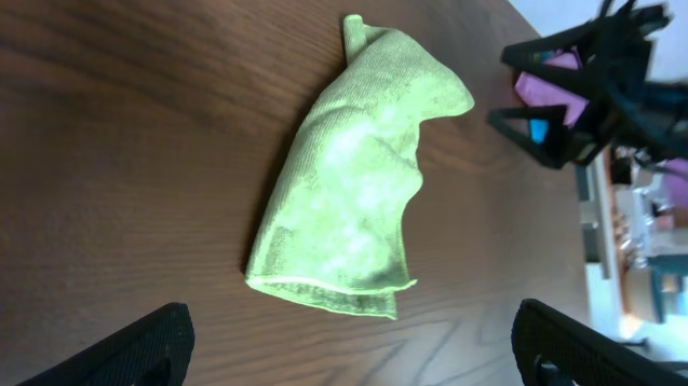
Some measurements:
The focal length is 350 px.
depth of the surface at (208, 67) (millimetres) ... 231
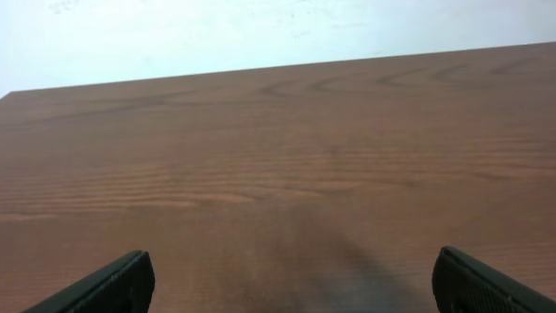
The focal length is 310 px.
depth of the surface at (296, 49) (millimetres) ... 606
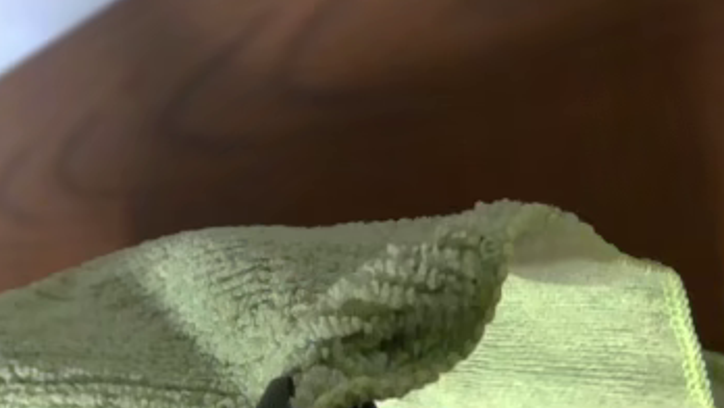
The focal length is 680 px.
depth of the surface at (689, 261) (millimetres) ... 235
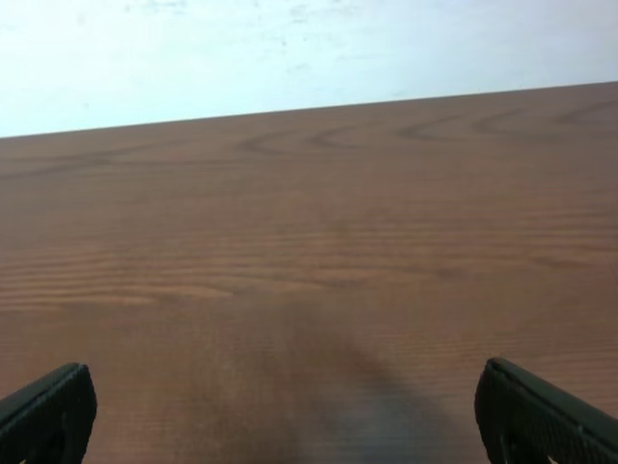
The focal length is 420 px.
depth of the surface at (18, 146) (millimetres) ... 559
